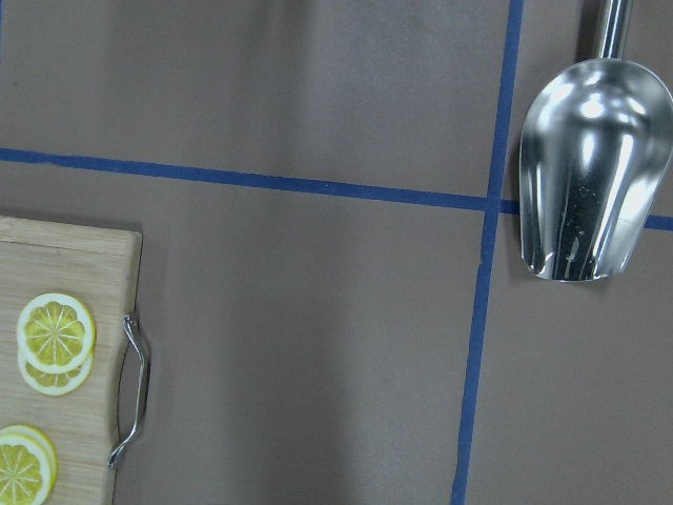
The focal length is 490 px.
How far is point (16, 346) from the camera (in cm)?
36.3
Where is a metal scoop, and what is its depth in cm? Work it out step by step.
Pixel: (589, 167)
Endpoints: (596, 42), (596, 279)
Span in the image = 279 - 42 = 237 px
Actual span ~ 15.7 cm
Distance = focal length * actual span / span in the image = 490 * 15.7 / 237 = 32.5 cm
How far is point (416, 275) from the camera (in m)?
0.361
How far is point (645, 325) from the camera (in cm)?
35.0
